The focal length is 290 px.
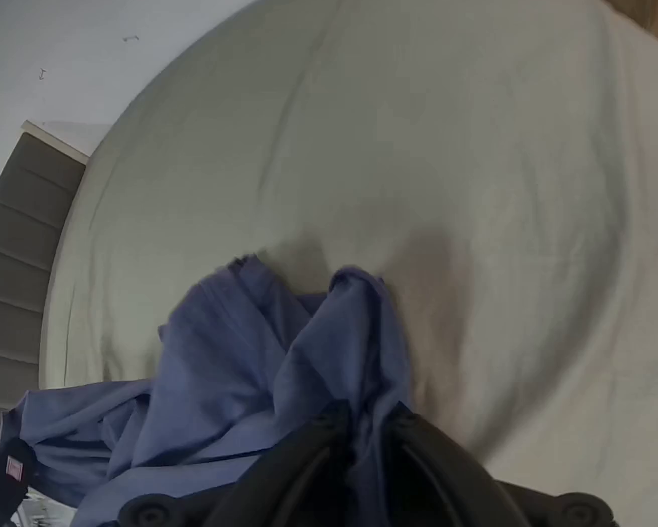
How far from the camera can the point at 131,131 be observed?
18.10 inches

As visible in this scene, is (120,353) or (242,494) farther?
(120,353)

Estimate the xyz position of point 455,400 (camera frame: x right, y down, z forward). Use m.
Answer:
(0.054, 0.059, 0.105)

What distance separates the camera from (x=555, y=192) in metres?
0.11

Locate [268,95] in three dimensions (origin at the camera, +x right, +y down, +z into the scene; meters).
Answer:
(-0.058, -0.154, 0.231)

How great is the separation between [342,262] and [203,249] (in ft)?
0.38

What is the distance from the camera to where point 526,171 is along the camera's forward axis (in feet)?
0.38

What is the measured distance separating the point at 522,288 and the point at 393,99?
0.14 metres

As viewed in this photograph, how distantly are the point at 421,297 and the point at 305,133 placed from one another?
139 millimetres

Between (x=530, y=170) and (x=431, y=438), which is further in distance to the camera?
(x=530, y=170)

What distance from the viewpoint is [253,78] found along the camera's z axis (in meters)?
0.26

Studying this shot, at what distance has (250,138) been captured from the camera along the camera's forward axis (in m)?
0.22

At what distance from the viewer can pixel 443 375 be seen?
0.11m

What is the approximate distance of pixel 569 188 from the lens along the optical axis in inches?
4.09

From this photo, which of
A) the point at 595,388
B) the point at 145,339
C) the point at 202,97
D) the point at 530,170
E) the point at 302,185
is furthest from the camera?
the point at 202,97

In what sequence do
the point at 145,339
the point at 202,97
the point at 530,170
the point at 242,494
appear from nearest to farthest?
the point at 242,494 → the point at 530,170 → the point at 145,339 → the point at 202,97

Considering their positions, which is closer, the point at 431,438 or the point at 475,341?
the point at 431,438

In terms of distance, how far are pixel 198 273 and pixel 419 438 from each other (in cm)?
18.3

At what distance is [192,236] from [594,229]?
0.864 feet

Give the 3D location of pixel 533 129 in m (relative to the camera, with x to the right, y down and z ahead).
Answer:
(0.110, -0.078, 0.119)

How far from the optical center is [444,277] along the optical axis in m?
0.12

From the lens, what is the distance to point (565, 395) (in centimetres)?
8.3
